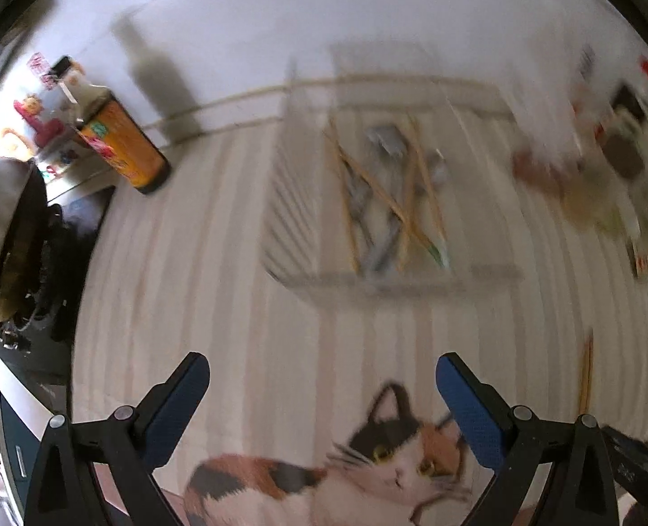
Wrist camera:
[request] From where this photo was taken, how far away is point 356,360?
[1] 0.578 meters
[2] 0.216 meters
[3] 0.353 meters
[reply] [2] 0.216 meters
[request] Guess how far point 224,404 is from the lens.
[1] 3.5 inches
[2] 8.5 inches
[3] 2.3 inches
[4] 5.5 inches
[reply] [2] 8.5 inches
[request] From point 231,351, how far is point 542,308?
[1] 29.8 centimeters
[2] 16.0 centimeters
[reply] [1] 29.8 centimeters
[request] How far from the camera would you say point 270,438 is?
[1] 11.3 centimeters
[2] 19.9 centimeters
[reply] [2] 19.9 centimeters
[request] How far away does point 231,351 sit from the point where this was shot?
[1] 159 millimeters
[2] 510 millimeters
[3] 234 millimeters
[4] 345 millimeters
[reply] [3] 234 millimeters
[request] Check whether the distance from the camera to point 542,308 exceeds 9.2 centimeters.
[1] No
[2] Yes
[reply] [2] Yes
